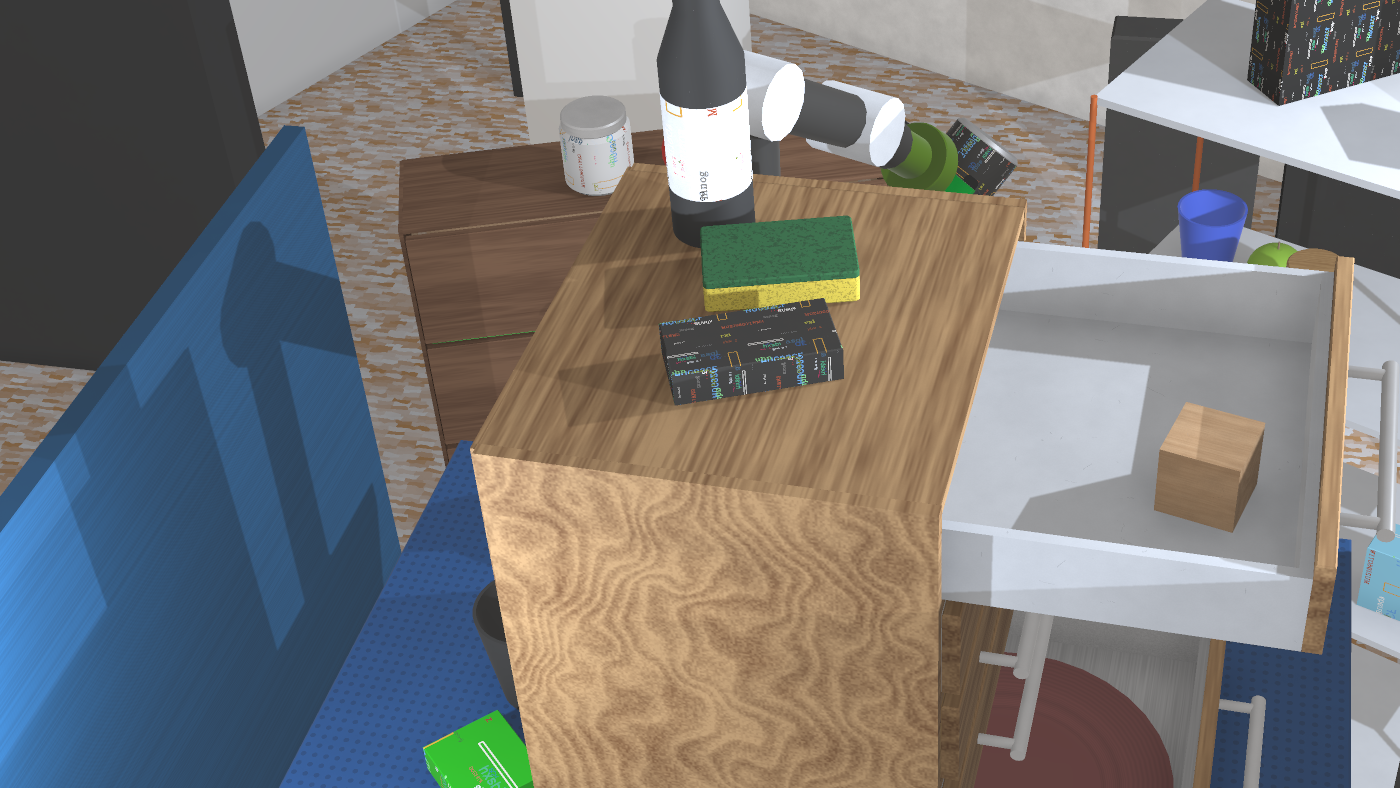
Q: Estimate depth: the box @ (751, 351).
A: approx. 4.2 ft
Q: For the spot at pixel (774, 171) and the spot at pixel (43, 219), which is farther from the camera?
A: the spot at pixel (43, 219)
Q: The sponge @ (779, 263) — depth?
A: approx. 4.5 ft
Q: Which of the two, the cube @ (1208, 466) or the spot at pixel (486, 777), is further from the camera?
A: the spot at pixel (486, 777)
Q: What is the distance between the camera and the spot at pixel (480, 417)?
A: approx. 8.5 ft
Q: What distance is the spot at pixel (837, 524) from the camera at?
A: approx. 4.0 ft
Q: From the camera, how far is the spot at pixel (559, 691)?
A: approx. 4.6 ft
